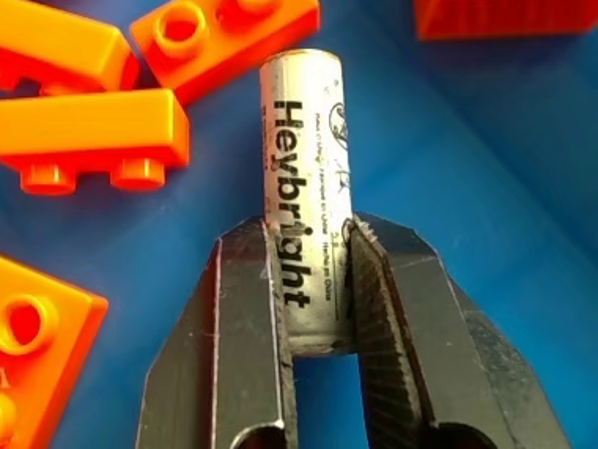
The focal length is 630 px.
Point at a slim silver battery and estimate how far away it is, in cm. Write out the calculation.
Position in the image: (309, 202)
Opposite edges: (302, 49), (313, 354)
Size in pixels = √((313 - 302)² + (354 - 49)²) = 305 px
Actual size ≈ 4.5 cm
Depth = focal length · actual size / size in pixels = 630 · 4.5 / 305 = 9.3 cm
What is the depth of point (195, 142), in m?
0.112
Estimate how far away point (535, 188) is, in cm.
10.4
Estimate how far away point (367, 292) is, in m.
0.080
